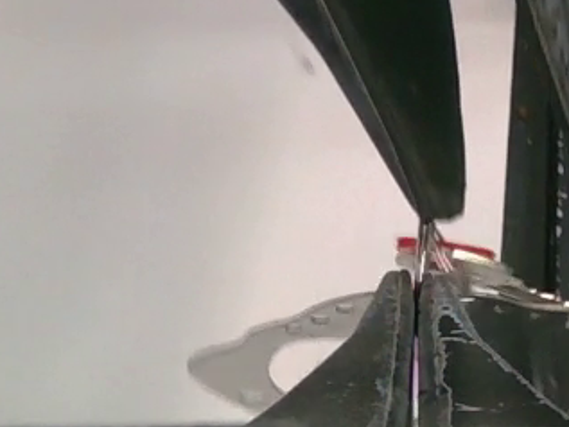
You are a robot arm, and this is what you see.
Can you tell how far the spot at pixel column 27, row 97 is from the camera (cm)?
61.6 centimeters.
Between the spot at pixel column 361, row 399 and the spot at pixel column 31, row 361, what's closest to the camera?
The spot at pixel column 361, row 399.
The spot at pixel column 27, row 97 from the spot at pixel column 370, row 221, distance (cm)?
28.3 centimeters.
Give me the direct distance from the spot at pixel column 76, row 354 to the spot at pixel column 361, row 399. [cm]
44.9 centimeters.
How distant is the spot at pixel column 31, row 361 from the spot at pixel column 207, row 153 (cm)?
17.4 centimeters.
